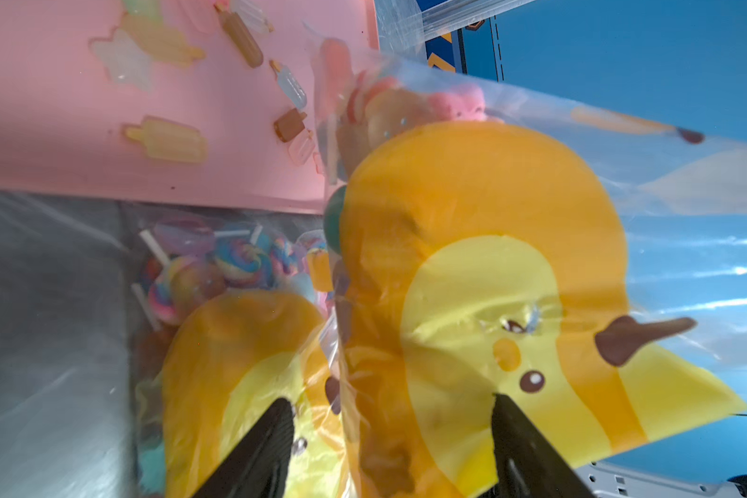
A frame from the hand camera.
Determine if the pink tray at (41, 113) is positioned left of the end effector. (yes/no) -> Yes
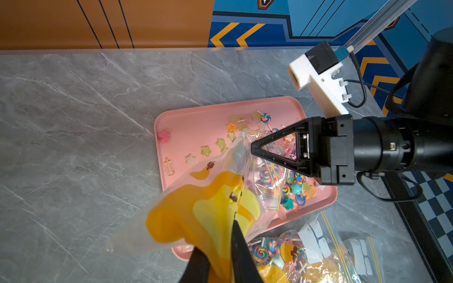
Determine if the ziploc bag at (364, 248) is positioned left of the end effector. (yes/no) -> No
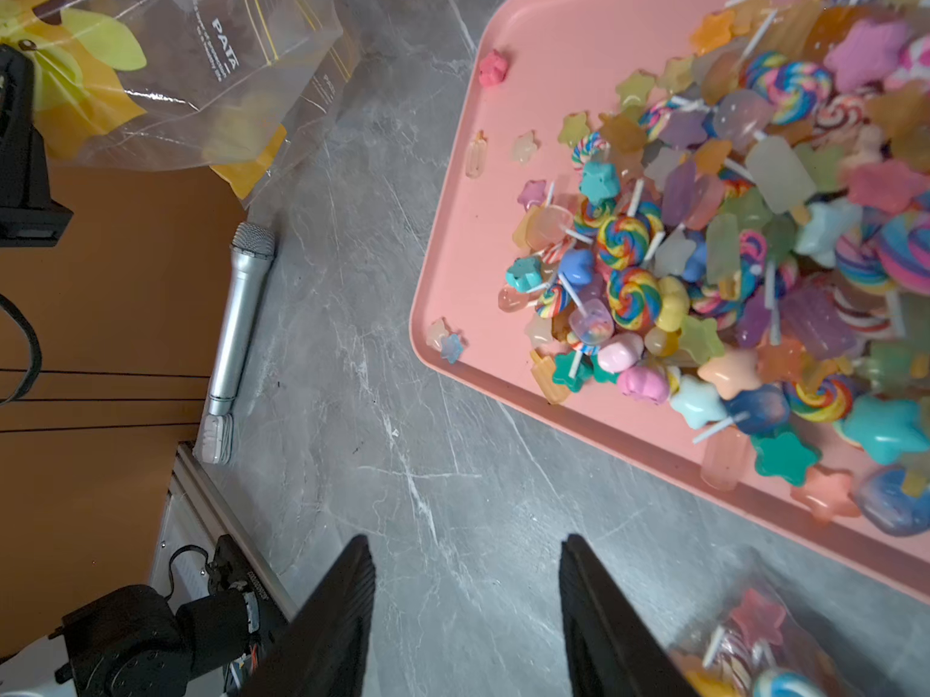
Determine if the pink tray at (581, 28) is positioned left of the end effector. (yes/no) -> No
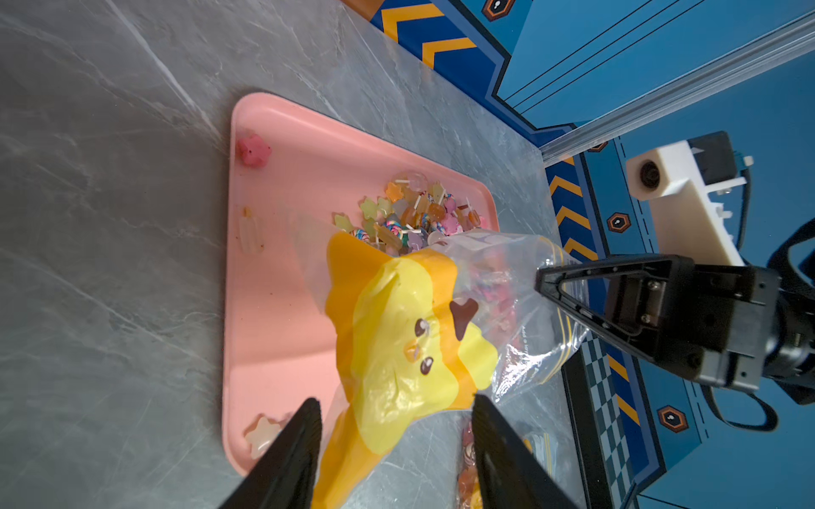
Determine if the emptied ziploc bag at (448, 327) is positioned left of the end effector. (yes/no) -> No
